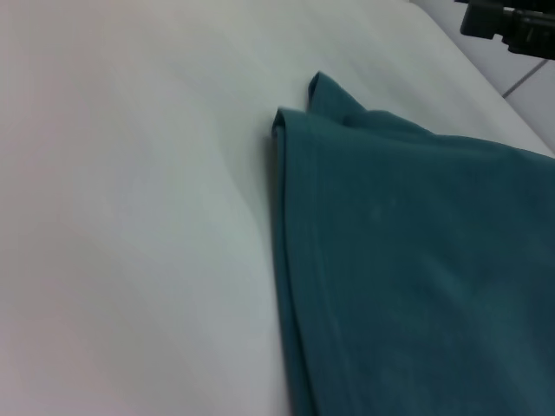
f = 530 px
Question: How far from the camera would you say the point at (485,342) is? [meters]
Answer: Around 0.255m.

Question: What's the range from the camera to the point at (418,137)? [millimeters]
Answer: Around 357mm.

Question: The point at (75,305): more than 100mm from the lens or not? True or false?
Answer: True.

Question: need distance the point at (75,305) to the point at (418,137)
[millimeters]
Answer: Around 253mm.

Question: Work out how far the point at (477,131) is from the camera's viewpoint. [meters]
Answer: Around 0.564m.

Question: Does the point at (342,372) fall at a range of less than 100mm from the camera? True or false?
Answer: False.

